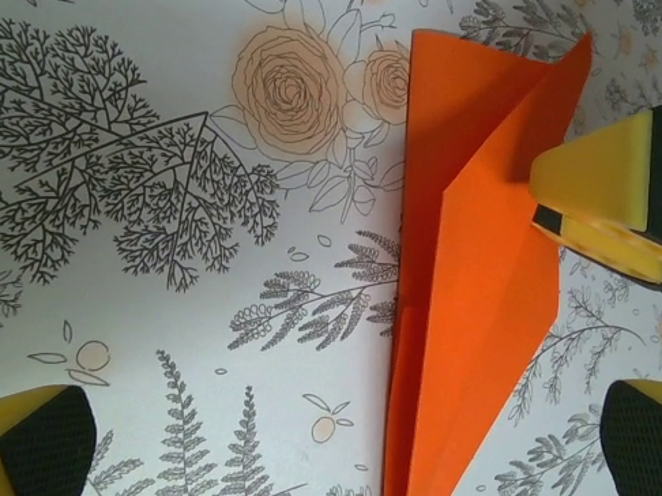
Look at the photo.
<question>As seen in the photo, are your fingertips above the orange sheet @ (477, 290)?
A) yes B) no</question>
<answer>B)</answer>
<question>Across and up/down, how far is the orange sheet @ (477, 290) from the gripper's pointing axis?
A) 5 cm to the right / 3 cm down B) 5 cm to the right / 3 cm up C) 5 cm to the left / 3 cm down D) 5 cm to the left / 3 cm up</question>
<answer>A)</answer>
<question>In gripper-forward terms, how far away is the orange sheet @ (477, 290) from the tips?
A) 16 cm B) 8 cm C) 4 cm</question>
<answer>B)</answer>
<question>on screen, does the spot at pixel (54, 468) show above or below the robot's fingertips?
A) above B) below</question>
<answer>B)</answer>
